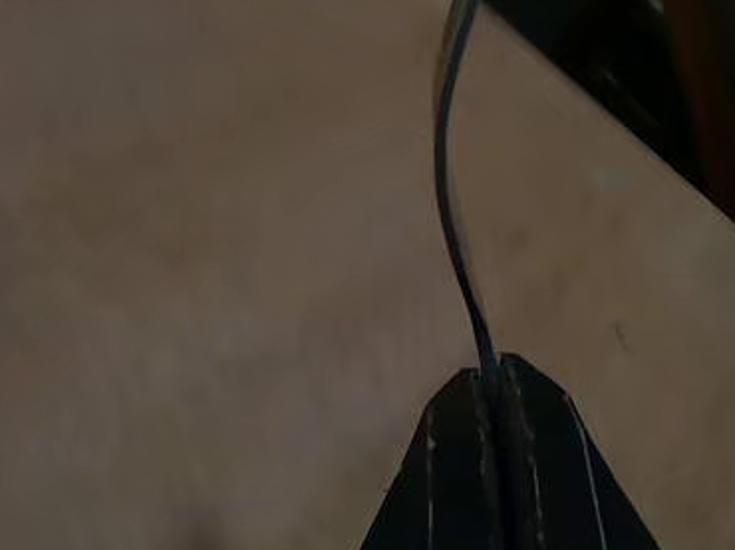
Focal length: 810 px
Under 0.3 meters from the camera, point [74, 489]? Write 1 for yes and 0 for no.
1

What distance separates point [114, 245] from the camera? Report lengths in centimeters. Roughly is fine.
~21 centimeters.

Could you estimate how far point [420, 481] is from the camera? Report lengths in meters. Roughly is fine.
~0.08 meters.

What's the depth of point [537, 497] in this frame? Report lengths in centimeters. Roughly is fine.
~8 centimeters.

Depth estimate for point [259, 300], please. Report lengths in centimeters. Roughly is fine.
~22 centimeters.

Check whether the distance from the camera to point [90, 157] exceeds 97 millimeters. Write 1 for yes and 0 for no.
1

